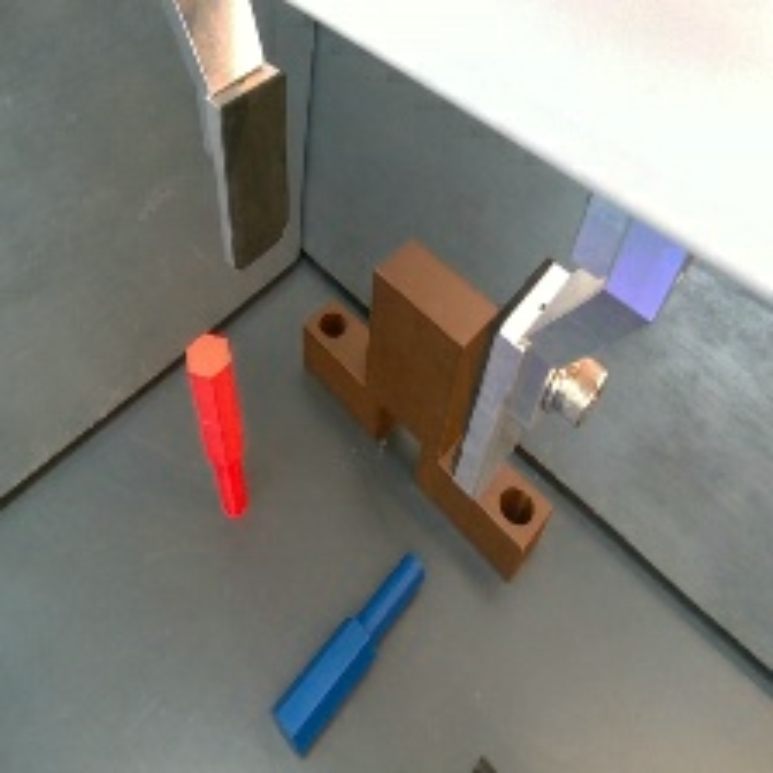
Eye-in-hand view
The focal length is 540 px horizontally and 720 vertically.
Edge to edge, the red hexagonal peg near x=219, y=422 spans 1.9 cm.
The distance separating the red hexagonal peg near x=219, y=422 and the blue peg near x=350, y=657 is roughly 11.1 cm.
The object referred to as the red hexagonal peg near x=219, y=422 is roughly 9.6 cm long.
